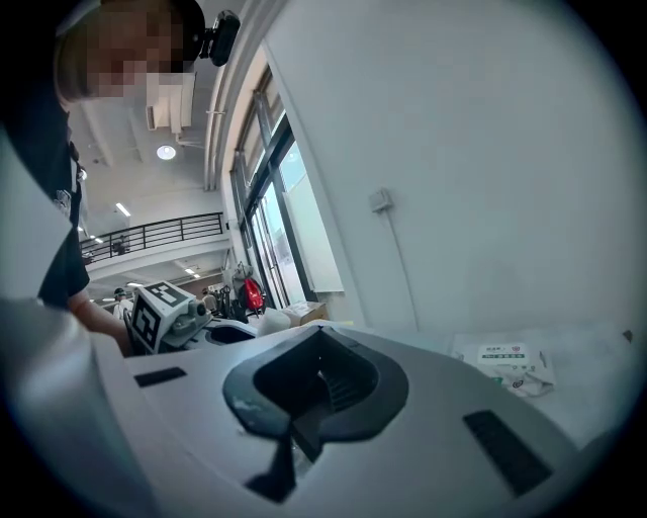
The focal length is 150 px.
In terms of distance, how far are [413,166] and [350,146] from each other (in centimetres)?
34.3

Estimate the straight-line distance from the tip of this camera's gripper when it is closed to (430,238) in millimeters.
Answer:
561

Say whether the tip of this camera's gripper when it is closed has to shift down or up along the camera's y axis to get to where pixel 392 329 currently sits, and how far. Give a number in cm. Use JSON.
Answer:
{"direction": "down", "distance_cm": 30.7}

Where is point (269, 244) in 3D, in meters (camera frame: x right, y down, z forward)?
(-0.913, -0.204, 2.468)

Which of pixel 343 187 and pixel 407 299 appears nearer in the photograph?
pixel 407 299

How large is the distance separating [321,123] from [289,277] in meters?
1.847

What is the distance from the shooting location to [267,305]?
2992 millimetres

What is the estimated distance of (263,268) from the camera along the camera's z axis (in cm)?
298.3

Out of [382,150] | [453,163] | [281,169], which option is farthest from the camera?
[281,169]

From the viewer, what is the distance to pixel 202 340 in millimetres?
157

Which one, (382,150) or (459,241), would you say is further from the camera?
(382,150)

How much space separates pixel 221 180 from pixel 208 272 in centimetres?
340.6

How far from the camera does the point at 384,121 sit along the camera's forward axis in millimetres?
488

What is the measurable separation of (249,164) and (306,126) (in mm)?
3000

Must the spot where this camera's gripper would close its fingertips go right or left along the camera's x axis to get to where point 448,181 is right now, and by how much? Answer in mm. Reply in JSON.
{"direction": "right", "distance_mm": 419}

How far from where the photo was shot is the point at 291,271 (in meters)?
2.065

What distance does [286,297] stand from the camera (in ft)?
7.706

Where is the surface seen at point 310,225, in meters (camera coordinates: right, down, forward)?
(-0.140, -0.334, 1.598)

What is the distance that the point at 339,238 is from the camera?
81.8 cm

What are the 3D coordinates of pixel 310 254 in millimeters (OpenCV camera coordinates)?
(-147, -23, 1704)

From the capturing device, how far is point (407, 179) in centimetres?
49.9

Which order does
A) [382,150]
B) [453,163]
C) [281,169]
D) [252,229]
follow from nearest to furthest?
[453,163]
[382,150]
[281,169]
[252,229]

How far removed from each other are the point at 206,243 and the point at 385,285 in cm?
511.2

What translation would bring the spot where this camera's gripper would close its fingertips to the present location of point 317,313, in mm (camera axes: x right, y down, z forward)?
(-44, 421, 1127)

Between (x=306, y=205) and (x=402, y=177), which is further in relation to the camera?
(x=306, y=205)

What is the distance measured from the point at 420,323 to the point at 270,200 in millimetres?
2361

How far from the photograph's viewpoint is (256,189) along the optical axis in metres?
2.381
